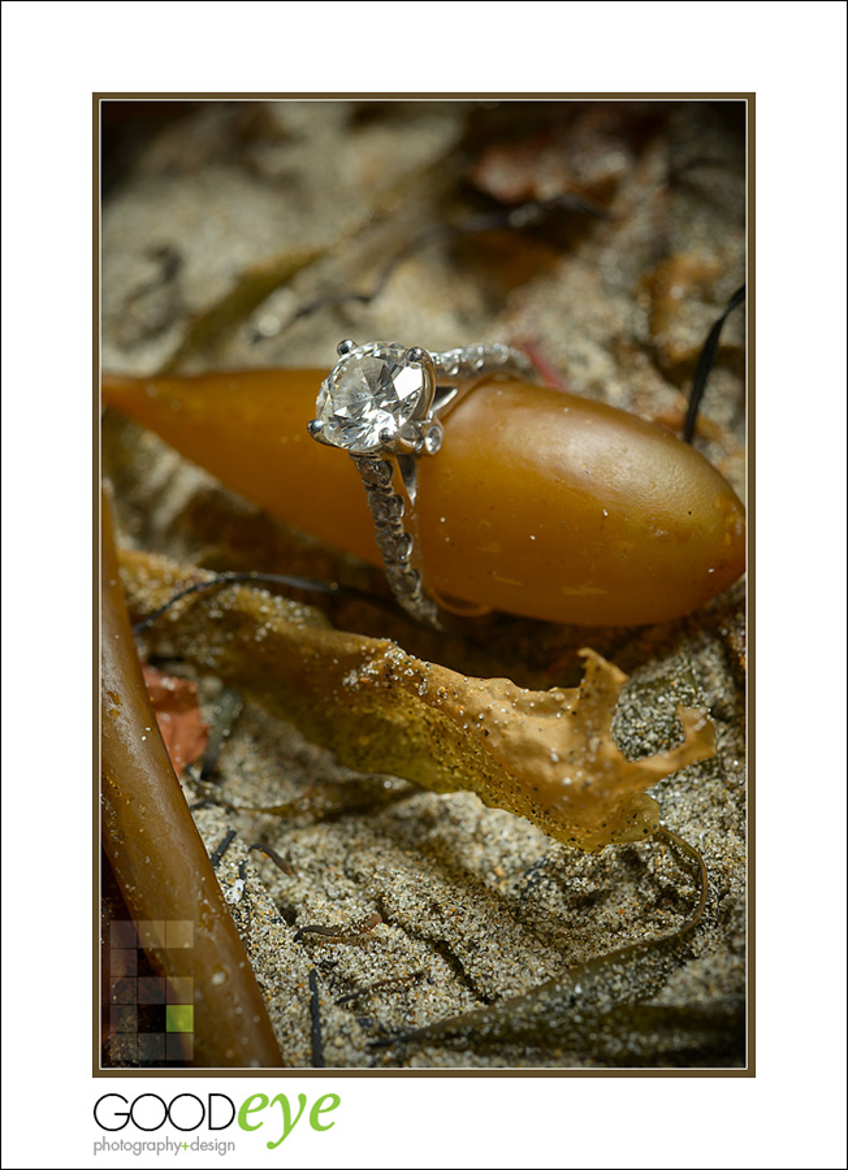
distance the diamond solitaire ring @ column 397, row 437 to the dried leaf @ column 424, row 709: 17 mm
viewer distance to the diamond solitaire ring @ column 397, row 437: 81 mm
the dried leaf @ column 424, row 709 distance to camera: 82 mm
